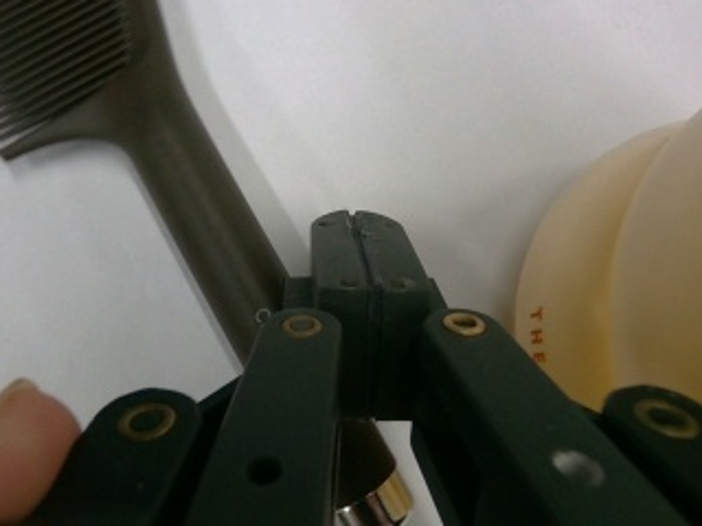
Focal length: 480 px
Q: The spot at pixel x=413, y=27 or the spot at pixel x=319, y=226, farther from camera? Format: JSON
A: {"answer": "spot at pixel x=413, y=27"}
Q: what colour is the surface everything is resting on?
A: white
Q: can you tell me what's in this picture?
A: a dark gripper is closed over a white surface, with a dark comb-like tool on the left, a cream-coloured rounded object on the right and a fingertip at the lower left edge.
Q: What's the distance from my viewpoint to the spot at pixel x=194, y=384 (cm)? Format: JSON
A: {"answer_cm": 11}
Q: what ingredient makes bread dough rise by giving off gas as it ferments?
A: yeast
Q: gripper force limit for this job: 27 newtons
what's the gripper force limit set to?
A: 27 newtons
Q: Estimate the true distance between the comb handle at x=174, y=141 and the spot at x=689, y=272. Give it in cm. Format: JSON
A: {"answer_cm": 10}
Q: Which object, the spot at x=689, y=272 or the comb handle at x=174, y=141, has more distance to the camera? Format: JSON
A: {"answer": "comb handle"}
